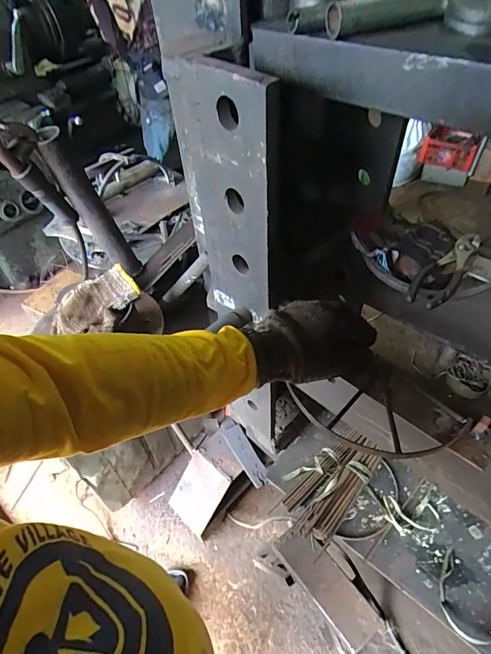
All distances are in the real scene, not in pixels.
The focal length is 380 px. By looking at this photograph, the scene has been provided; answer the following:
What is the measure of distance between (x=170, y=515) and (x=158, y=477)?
141mm

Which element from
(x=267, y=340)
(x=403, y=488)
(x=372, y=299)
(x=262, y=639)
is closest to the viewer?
(x=267, y=340)

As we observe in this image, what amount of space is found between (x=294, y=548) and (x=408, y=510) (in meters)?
0.295

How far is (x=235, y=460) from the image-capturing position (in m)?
1.139

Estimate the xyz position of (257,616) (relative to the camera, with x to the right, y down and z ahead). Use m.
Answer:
(0.036, 0.855, 1.058)

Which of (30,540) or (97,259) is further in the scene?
(97,259)

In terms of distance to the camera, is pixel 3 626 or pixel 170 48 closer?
pixel 3 626

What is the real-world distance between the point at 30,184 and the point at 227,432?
84.4cm

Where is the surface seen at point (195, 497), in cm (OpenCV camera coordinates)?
(-15.9, 54.5, 116.9)

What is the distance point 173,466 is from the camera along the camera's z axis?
54.07 inches

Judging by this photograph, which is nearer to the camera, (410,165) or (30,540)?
(30,540)

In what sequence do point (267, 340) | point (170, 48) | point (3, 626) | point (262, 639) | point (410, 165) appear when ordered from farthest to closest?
point (410, 165) → point (262, 639) → point (170, 48) → point (267, 340) → point (3, 626)

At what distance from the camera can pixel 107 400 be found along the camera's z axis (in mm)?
310

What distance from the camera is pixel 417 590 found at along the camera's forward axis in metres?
0.766

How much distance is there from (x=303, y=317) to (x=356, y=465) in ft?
2.116

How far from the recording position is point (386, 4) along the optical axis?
367 millimetres

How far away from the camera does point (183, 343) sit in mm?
372

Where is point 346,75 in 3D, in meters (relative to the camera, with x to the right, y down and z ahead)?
(0.096, -0.237, 0.385)

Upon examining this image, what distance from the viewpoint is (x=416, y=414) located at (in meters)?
0.421

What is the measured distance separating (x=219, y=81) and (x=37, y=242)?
215.0cm

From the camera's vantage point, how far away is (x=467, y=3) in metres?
0.364

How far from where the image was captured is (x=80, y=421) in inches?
11.95
